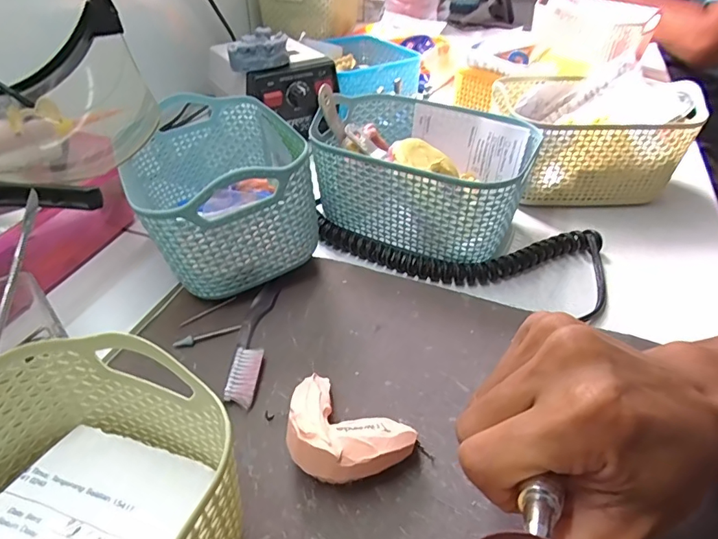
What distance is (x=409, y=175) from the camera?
0.32m

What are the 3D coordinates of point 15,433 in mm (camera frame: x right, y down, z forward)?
(-150, 72, 208)

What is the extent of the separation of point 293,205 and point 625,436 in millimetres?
223

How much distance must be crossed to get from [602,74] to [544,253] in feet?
0.72

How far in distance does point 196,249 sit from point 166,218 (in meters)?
0.03

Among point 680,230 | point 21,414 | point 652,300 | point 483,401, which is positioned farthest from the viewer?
point 680,230

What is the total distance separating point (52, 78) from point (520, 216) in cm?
40.4

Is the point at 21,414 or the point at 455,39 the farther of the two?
the point at 455,39

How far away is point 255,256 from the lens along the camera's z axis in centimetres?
31.3

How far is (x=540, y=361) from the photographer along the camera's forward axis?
172mm

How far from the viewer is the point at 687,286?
14.33 inches

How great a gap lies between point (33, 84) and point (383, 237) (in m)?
0.30

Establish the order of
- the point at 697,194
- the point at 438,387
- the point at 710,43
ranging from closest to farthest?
1. the point at 438,387
2. the point at 697,194
3. the point at 710,43

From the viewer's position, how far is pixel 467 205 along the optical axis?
319 mm

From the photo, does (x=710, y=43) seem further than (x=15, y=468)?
Yes

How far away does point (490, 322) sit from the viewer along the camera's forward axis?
0.32m

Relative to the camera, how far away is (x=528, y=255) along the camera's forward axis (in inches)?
14.29

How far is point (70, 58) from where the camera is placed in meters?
0.37

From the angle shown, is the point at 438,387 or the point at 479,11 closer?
the point at 438,387

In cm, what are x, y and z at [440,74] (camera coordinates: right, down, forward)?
(11.8, -28.2, 68.7)

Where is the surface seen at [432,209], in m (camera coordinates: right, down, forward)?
(0.052, -0.042, 0.335)

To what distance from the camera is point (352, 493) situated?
0.766 ft

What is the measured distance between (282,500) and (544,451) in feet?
0.45
